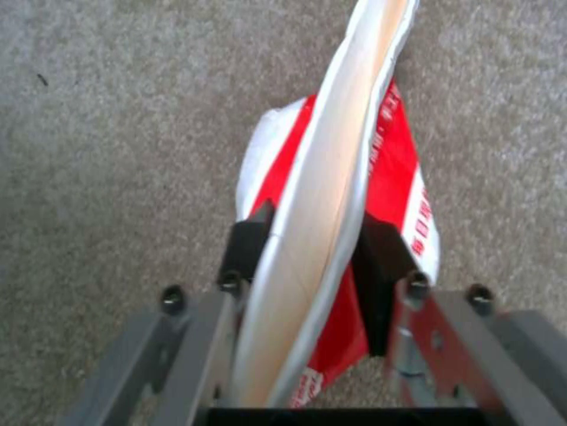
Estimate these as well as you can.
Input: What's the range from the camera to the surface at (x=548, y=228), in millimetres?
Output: 154 millimetres
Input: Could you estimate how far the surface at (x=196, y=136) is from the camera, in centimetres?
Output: 15.7 centimetres
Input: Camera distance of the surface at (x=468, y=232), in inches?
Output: 5.9 inches
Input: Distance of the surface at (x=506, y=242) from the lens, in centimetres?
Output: 15.1 centimetres
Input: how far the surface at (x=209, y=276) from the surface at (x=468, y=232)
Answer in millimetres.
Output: 135 millimetres
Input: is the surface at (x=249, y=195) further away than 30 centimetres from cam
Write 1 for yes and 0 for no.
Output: 0
